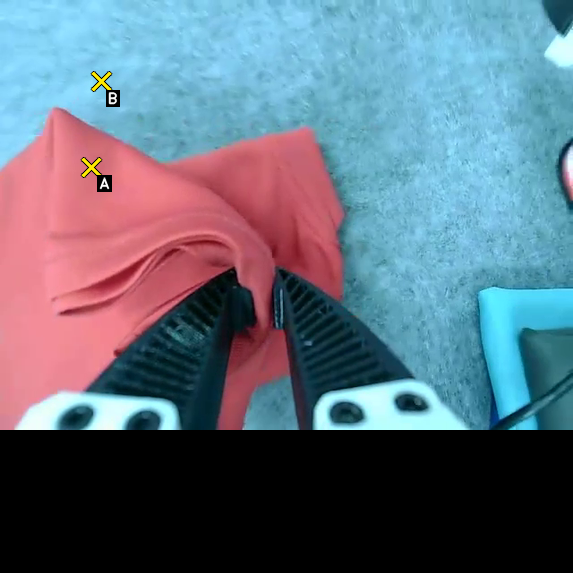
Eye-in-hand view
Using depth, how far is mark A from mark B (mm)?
around 93 millimeters

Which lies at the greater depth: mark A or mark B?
mark B

